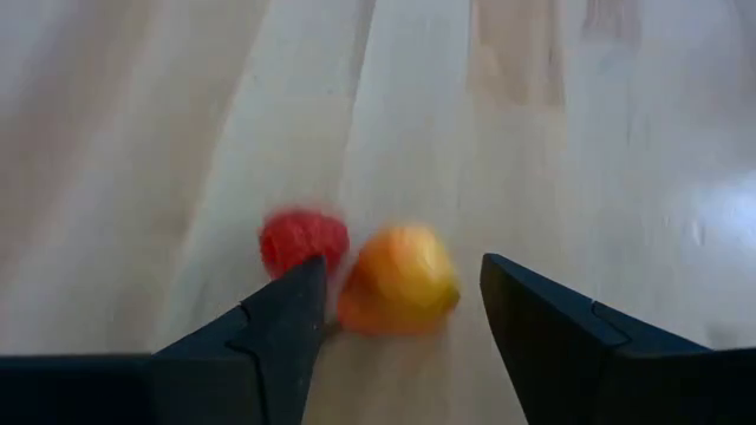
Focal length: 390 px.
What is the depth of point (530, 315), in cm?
8.0
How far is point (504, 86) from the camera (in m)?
0.160
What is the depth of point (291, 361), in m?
0.075
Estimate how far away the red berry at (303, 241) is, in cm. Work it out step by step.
Actual span ≈ 2.5 cm
Edge pixels: (260, 245), (347, 237)
Span in the image = sqrt((347 - 260)^2 + (245 - 237)^2) = 87 px
Depth = focal length * actual span / span in the image = 390 * 2.5 / 87 = 11.2 cm
